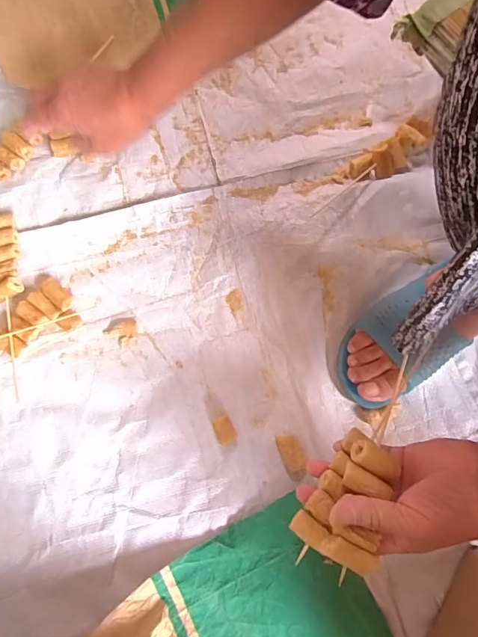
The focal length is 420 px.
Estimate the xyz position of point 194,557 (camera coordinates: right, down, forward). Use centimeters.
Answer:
(-4.4, 23.4, 41.4)

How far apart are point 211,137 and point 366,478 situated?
16.96 inches

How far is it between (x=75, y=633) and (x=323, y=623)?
236 millimetres

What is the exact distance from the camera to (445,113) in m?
0.22

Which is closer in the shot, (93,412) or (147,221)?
(93,412)

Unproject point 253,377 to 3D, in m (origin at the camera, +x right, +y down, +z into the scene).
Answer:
(0.016, 0.066, 0.469)

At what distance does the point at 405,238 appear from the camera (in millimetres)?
511

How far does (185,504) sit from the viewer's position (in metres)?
0.43

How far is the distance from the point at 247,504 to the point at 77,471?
17.9cm

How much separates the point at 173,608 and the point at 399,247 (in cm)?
45.5

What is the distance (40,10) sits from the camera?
0.51m

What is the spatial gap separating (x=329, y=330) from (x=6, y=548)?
1.323 ft

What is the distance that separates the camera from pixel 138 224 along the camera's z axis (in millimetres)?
497

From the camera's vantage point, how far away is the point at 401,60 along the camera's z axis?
56.2 cm

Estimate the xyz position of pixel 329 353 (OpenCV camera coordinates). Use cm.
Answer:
(10.3, 3.9, 48.1)

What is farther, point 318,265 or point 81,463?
point 318,265

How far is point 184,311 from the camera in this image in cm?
47.9

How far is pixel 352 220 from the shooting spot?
50.0 centimetres

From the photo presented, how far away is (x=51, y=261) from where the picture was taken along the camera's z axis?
484 millimetres

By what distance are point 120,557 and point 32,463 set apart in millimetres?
131

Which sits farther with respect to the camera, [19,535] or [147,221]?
[147,221]
